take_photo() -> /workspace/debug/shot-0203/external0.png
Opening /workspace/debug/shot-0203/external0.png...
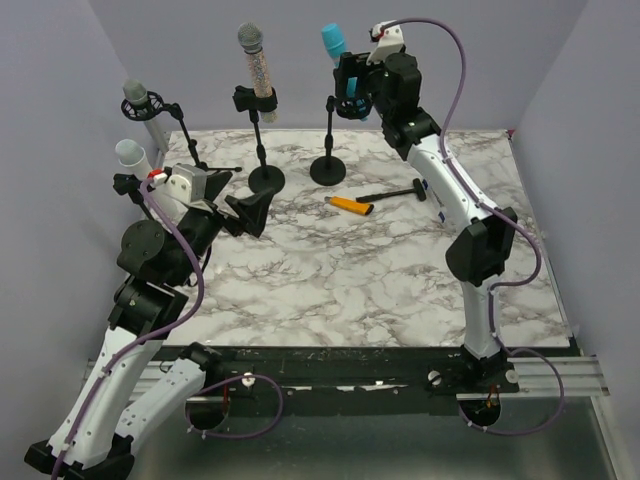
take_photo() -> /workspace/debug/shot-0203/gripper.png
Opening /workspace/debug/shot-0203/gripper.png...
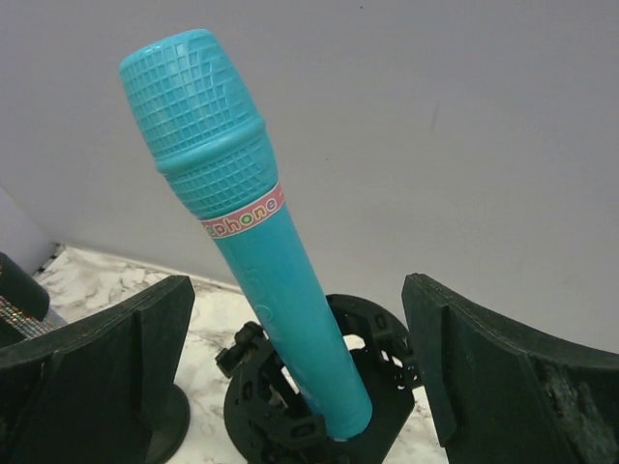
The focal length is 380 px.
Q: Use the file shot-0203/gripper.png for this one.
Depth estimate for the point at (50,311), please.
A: 26.4 centimeters
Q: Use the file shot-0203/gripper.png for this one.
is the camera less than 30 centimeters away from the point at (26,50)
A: No
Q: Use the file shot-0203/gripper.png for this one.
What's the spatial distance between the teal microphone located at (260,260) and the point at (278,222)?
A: 1.6 centimeters
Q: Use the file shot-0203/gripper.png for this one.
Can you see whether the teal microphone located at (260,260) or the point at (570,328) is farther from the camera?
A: The point at (570,328)
